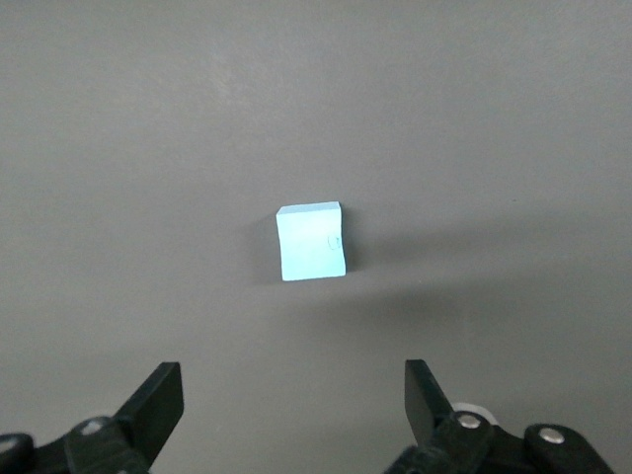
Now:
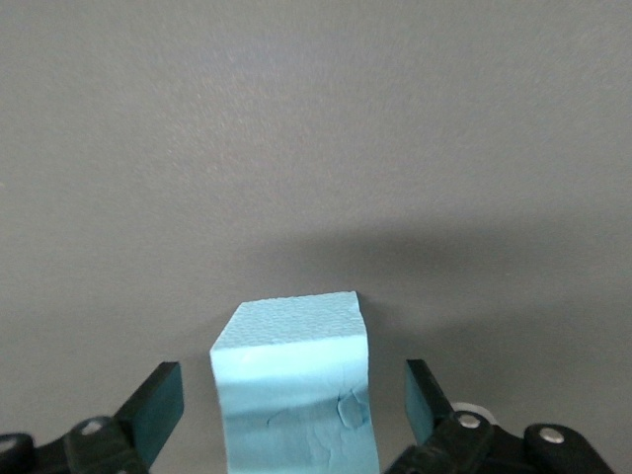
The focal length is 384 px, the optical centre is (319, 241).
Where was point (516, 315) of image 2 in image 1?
[418, 214]
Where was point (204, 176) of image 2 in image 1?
[266, 142]
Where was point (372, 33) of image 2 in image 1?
[349, 73]
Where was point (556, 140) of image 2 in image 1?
[437, 127]
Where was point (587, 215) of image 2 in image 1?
[452, 165]
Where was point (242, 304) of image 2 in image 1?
[283, 206]
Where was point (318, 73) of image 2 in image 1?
[322, 92]
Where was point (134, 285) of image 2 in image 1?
[229, 197]
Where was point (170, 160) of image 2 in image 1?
[249, 134]
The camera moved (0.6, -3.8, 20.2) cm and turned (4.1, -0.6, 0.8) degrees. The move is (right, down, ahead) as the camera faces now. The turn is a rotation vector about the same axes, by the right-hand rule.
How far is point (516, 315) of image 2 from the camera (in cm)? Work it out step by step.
Match in image 1: (418, 214)
Lens distortion: small
Without the rotation = (418, 214) rotated by (-4.1, 0.6, -0.8) degrees = (422, 240)
Disparity in x = 422 - 516 = -94 px
Pixels from centre = 422 - 319 = 103 px
Depth = (focal length * move right - pixels from centre * move ahead) / disparity = (384 * 0.6 - 103 * 20.2) / (-94) = (230.4 - 2080.6) / (-94) = -1850.2 / (-94) = 19.7 cm
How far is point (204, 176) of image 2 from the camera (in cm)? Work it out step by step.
Match in image 1: (266, 142)
Lens distortion: small
Without the rotation = (266, 142) rotated by (-4.1, 0.6, -0.8) degrees = (270, 172)
Disparity in x = 270 - 204 = 66 px
Pixels from centre = 270 - 319 = -49 px
Depth = (focal length * move right - pixels from centre * move ahead) / disparity = (384 * 0.6 - (-49) * 20.2) / 66 = (230.4 - (-989.8)) / 66 = 1220.2 / 66 = 18.5 cm
